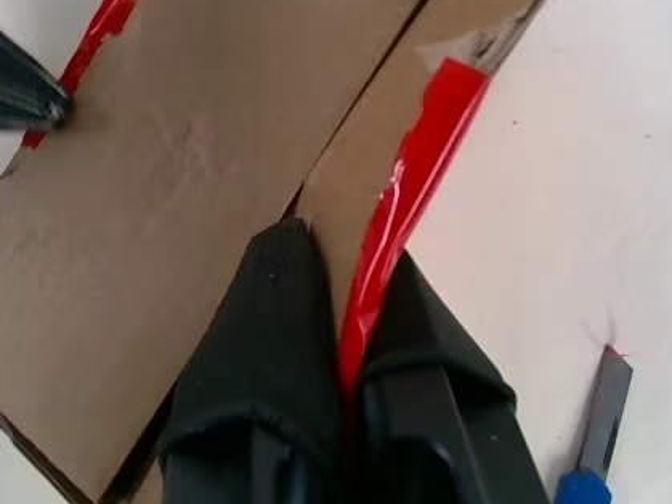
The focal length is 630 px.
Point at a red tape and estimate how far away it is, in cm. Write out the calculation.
Position in the image: (453, 95)
Opposite edges: (339, 356), (465, 65)
Size in pixels = √((465 − 339)² + (356 − 65)²) = 317 px
Actual size ≈ 3.1 cm
Depth = focal length × actual size / size in pixels = 630 × 3.1 / 317 = 6.2 cm
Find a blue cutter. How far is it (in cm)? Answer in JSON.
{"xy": [581, 496], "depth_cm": 19.5}
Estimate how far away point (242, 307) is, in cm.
6.5
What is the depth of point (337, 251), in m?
0.074
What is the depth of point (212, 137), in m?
0.117
